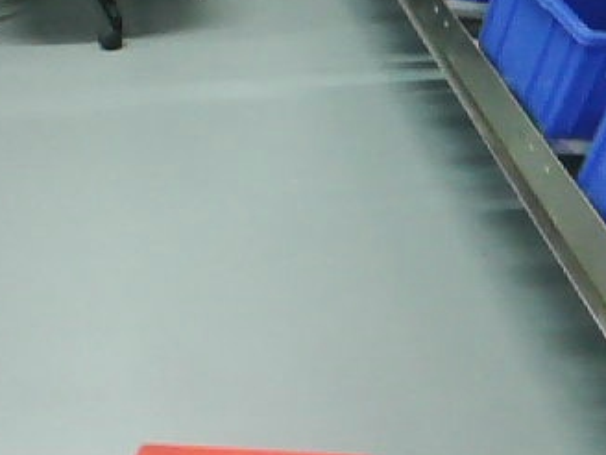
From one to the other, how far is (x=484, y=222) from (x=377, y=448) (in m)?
0.623

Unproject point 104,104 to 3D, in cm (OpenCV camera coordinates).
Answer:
(-45.6, -28.2, 209.7)

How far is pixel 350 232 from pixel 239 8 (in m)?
1.021

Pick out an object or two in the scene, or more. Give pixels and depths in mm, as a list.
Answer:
- grey floor (109, 239): 1704 mm

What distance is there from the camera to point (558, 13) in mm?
1376

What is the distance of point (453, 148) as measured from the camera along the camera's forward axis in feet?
6.634

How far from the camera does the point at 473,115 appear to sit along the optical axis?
5.198 feet

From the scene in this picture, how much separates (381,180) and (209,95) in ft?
1.642

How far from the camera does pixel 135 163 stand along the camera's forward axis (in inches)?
75.25

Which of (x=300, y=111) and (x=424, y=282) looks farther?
(x=300, y=111)

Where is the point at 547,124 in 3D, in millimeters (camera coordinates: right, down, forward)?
(363, -152, 1416)

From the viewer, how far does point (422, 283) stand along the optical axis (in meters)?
1.657

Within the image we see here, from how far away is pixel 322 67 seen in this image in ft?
7.520

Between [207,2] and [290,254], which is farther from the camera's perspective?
[207,2]

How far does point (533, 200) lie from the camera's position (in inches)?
54.02

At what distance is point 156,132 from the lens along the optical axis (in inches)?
79.31

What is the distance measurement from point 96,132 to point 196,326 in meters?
0.664
